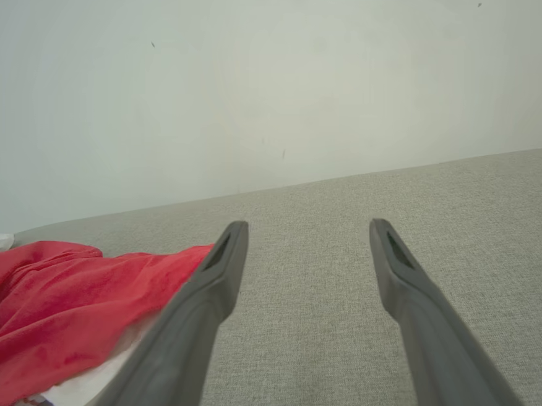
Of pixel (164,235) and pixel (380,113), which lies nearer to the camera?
pixel (164,235)
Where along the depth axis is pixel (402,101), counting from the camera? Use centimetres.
55.1 cm
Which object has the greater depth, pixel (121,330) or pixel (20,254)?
pixel (20,254)
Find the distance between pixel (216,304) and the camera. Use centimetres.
8.5 cm
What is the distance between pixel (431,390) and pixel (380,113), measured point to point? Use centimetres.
58.2 cm
